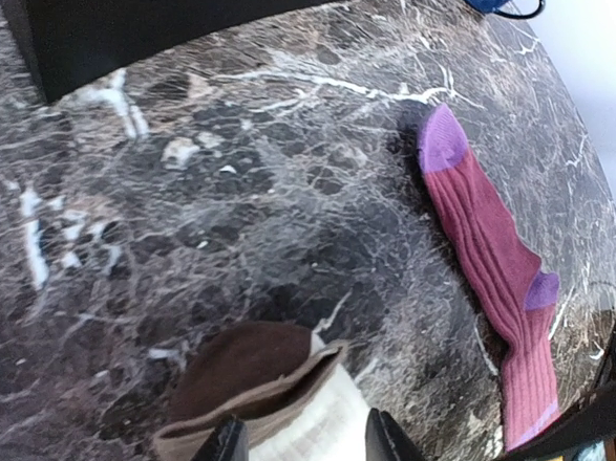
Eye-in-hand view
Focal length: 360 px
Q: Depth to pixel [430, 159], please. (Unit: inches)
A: ~7.6in
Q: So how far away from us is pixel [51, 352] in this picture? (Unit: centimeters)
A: ~10.2cm
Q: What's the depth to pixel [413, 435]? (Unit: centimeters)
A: ~16.4cm
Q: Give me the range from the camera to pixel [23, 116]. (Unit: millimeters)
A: ~113mm
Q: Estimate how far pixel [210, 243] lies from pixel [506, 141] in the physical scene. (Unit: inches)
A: ~10.5in
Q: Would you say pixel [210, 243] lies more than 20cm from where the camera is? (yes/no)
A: no
